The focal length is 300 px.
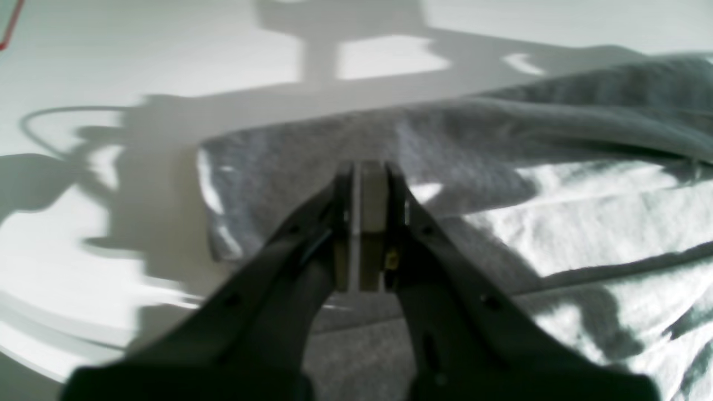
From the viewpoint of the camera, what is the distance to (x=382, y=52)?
212 mm

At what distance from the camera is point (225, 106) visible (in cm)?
22.3

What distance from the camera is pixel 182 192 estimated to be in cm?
21.4

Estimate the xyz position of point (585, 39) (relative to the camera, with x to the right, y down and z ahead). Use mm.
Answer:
(148, -109, 198)

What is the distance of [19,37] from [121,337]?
297 millimetres

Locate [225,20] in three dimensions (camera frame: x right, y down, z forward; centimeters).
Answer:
(-10.8, -14.5, 23.8)

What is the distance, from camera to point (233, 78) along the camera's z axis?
227mm

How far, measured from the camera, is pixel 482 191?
0.160 m

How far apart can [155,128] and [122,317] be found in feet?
0.448

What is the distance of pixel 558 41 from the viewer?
200mm

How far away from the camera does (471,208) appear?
6.28 inches

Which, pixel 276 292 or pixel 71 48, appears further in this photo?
pixel 71 48

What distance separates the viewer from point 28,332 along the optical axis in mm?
213

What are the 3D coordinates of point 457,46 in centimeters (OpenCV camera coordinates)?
(6.5, -10.8, 20.7)

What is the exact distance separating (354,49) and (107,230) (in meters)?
0.221

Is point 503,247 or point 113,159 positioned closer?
point 503,247

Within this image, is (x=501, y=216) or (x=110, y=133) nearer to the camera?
(x=501, y=216)

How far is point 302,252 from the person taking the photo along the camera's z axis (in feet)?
0.260

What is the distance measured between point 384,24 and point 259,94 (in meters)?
0.103

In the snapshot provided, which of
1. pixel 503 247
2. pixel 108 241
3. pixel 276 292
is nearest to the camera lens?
pixel 276 292

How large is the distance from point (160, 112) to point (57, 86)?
11.1cm

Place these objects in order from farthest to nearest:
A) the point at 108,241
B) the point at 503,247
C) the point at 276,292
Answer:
the point at 108,241, the point at 503,247, the point at 276,292

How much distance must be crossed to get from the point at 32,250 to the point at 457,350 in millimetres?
314
